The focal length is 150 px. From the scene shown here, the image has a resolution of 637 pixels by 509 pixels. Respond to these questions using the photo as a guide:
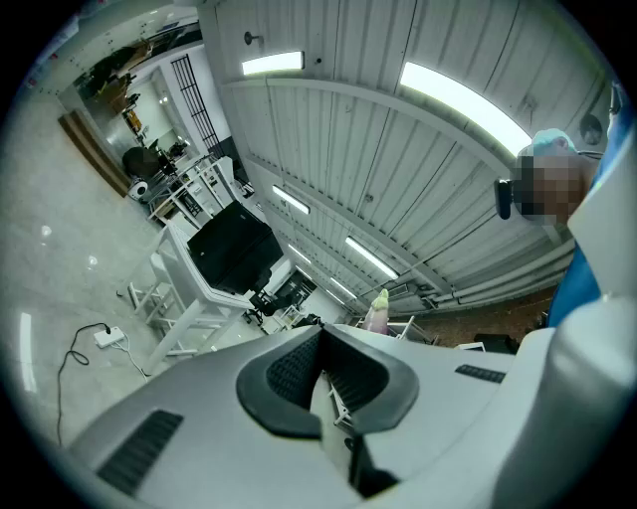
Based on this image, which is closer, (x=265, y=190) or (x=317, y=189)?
(x=317, y=189)

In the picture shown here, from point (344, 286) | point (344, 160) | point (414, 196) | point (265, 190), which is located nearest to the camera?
point (414, 196)

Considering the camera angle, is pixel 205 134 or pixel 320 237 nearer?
pixel 320 237

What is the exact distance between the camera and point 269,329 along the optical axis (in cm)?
314.2

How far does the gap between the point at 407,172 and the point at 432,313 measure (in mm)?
2790

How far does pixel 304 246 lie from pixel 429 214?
4542mm

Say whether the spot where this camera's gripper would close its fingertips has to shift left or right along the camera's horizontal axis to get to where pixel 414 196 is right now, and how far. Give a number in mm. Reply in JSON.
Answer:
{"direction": "right", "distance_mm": 1222}

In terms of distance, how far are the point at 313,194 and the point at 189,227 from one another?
91.41 inches

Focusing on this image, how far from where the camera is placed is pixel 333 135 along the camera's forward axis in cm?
181.7

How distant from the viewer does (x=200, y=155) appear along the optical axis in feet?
17.62

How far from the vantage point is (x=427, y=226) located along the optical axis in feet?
6.13

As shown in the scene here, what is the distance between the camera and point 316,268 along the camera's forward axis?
18.789 feet

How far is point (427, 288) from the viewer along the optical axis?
2.71 metres

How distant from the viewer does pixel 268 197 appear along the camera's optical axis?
5007 mm

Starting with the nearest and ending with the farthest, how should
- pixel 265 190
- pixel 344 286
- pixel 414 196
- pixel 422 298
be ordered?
pixel 414 196, pixel 422 298, pixel 265 190, pixel 344 286

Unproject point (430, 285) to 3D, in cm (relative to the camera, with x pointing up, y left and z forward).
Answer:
(-67.8, -221.0, 259.1)

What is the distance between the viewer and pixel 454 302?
6.057 ft

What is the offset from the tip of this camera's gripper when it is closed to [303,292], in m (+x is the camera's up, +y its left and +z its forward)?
(-1.470, 0.647, 5.378)

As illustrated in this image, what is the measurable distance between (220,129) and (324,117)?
725.1cm

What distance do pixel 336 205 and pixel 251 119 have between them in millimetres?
2739

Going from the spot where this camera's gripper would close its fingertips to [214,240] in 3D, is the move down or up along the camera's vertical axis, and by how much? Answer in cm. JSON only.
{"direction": "up", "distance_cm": 13.1}

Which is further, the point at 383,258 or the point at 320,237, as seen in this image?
the point at 320,237

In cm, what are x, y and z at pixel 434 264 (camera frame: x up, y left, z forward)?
(-22.3, -197.6, 223.8)

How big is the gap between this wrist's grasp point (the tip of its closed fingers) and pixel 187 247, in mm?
1226

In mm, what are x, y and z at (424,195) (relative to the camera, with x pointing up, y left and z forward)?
(714, -1306, 1602)

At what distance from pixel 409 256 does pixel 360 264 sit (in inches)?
69.41

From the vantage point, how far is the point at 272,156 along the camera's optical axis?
312.0 cm
